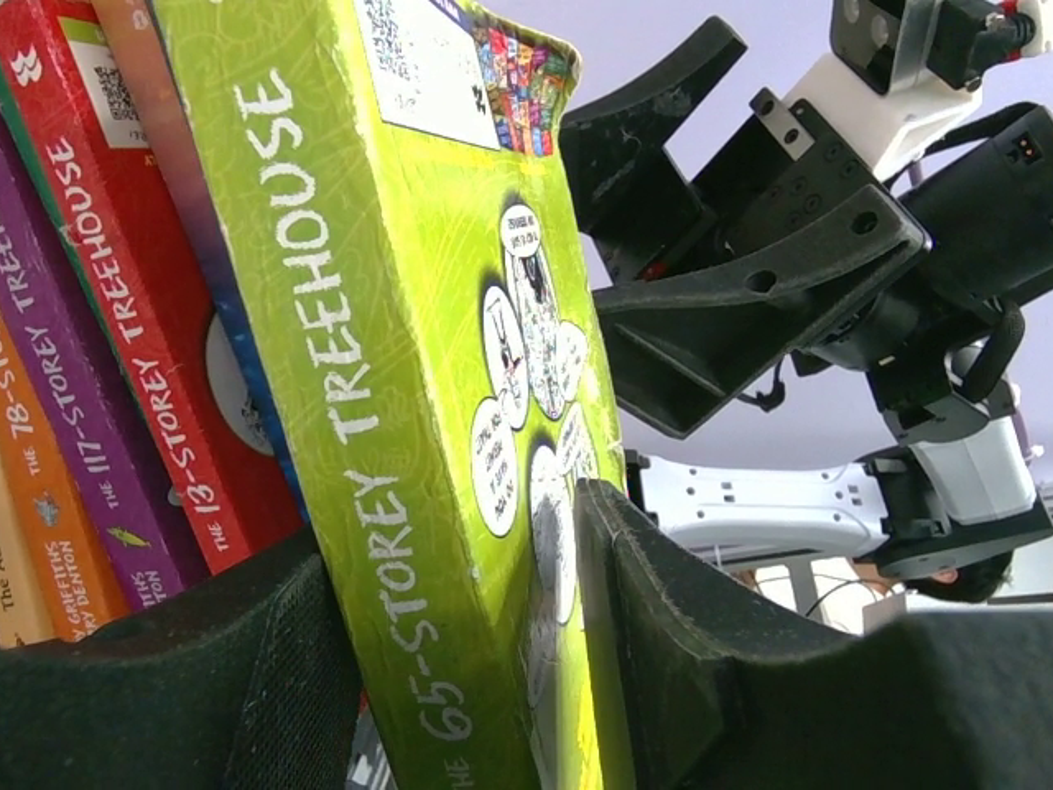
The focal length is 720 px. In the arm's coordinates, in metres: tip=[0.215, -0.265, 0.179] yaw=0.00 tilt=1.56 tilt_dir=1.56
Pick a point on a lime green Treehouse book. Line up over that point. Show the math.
Lime green Treehouse book: pixel (375, 106)
Where the gripper would land: (480, 492)
Gap right in the image ~ -0.081 m
Gap up in the image ~ 0.005 m
Image right, in the arm's axes = (cos(yaw), sin(yaw)) = (cos(0.00), sin(0.00)) = (1.000, 0.000)
Image up, in the arm's axes = (-sin(yaw), cos(yaw)) = (0.000, 1.000)
Move = gap right * image right + gap up * image up = -0.081 * (1.000, 0.000) + 0.005 * (0.000, 1.000) = (-0.081, 0.005) m
Goal = tip + move = (0.215, -0.265) + (-0.081, 0.005) = (0.134, -0.260) m
Length of the move = sqrt((-0.081)**2 + 0.005**2) = 0.081 m
Lined up before the move (within 0.02 m)? 0.081 >= 0.02, so no
